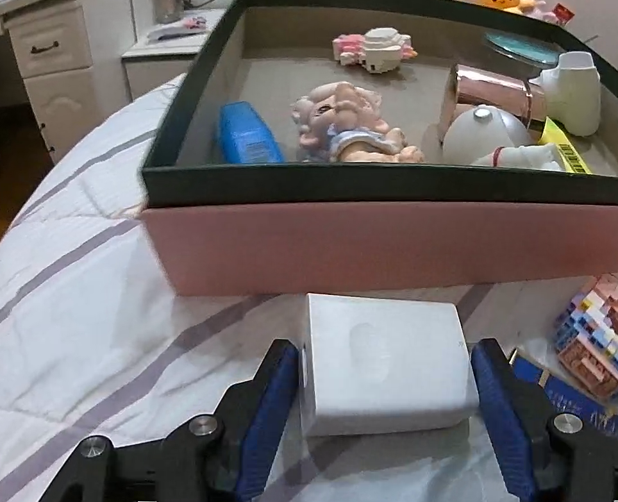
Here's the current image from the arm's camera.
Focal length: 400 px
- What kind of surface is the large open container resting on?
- White fabric with purple-grey stripes
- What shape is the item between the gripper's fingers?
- It is a rectangular block shape with flat sides.
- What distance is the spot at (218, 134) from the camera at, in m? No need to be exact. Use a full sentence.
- The distance between the lens and the spot at (218, 134) is 0.19 meters.
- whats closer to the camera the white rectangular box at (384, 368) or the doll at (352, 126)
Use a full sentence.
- Depth-wise, of the white rectangular box at (384, 368) and the doll at (352, 126), the nearer is the white rectangular box.
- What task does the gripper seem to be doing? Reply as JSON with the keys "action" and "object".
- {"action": "grasping", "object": "white box"}
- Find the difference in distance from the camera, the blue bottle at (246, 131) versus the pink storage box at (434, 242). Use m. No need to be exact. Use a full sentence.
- With the pink storage box at (434, 242) set to zero depth, the blue bottle at (246, 131) sits at 0.05 meters.
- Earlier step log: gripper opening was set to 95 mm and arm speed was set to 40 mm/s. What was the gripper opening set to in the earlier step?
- 95 mm
